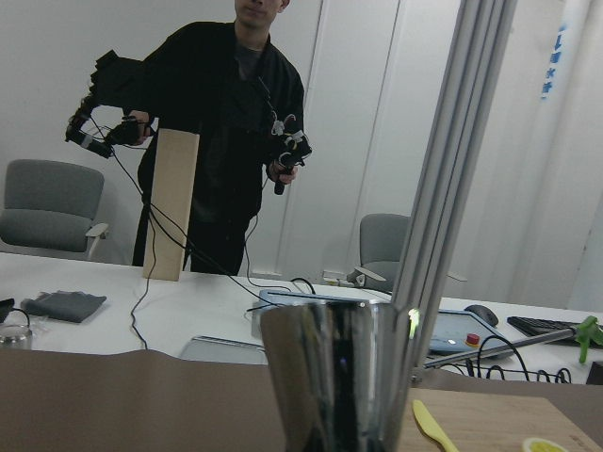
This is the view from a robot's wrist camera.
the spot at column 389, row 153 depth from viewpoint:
264 centimeters
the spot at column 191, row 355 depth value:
74 centimeters
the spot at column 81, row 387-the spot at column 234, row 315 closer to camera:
the spot at column 81, row 387
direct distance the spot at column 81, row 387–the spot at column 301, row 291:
79 centimeters
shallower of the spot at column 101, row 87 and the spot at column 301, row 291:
the spot at column 101, row 87
